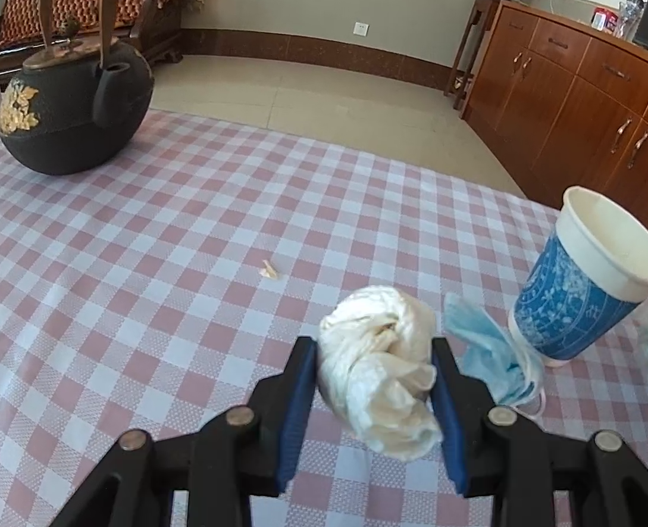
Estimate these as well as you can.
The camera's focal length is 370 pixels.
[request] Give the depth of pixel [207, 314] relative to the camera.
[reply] 17.6 centimetres.
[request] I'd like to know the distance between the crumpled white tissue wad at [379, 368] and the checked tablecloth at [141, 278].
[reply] 15.3 centimetres.
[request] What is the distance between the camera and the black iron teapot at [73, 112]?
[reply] 19.4 centimetres.
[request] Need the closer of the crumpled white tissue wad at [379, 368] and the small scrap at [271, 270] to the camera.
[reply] The crumpled white tissue wad.
